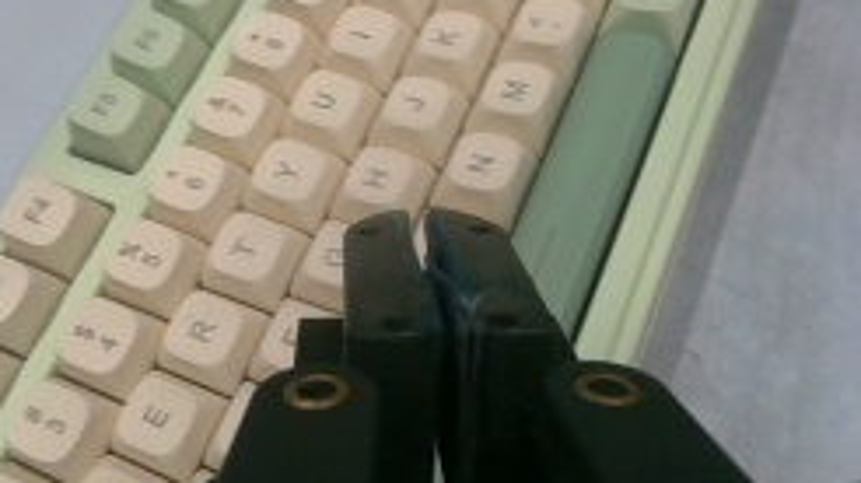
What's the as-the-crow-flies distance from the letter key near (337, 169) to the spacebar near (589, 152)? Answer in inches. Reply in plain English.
The distance separating the letter key near (337, 169) and the spacebar near (589, 152) is roughly 2.0 inches.
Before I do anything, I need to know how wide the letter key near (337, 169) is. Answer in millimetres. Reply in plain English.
The letter key near (337, 169) is approximately 16 millimetres in width.
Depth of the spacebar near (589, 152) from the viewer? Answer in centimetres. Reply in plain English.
The spacebar near (589, 152) lies at roughly 14.9 centimetres from the camera.
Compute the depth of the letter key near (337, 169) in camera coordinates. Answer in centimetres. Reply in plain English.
Seen from the camera, the letter key near (337, 169) lies at a depth of 16.0 centimetres.
